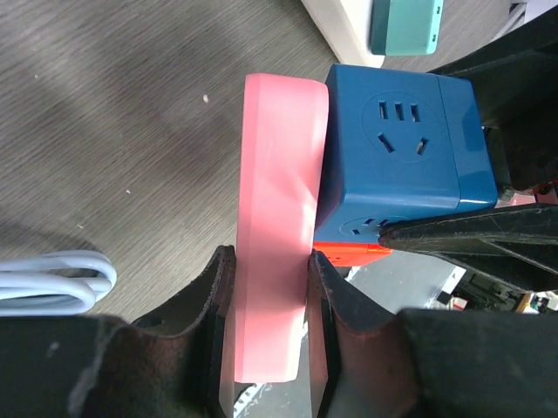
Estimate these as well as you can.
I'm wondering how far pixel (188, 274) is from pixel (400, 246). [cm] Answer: Estimated: 18.6 centimeters.
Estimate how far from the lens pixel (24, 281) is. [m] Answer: Roughly 0.152 meters.
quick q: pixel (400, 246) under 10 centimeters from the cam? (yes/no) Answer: no
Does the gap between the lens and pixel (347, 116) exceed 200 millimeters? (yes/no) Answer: no
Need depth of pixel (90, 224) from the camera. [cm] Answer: Close to 20.9 centimeters.
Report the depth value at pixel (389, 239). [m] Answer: 0.137 meters, roughly.
